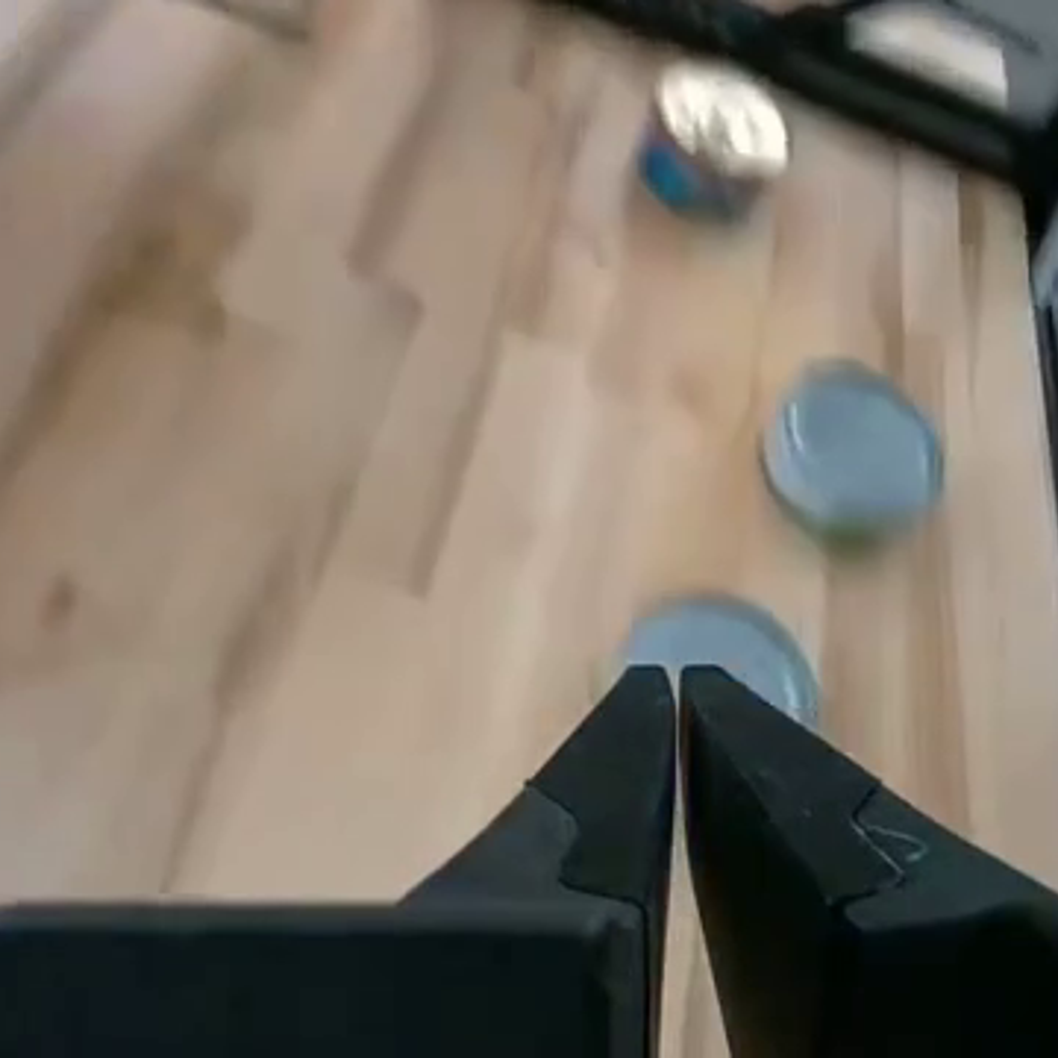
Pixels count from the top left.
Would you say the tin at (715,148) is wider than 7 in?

No

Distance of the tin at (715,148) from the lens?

20.7 in

